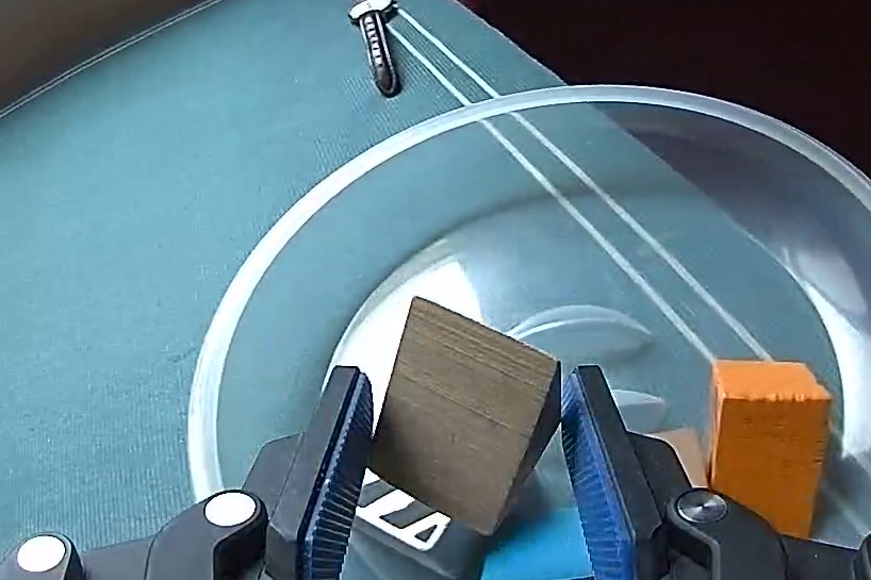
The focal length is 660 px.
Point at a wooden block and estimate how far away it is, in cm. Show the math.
Position in the image: (470, 408)
Edge pixels: (388, 387), (538, 455)
Span in the image = sqrt((538 - 388)^2 + (455 - 387)^2) = 165 px
True span: about 2.9 cm
Distance = focal length * true span / span in the image = 660 * 2.9 / 165 = 11.6 cm
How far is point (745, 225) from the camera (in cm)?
23.0
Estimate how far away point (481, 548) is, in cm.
15.4
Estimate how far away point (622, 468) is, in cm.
8.5
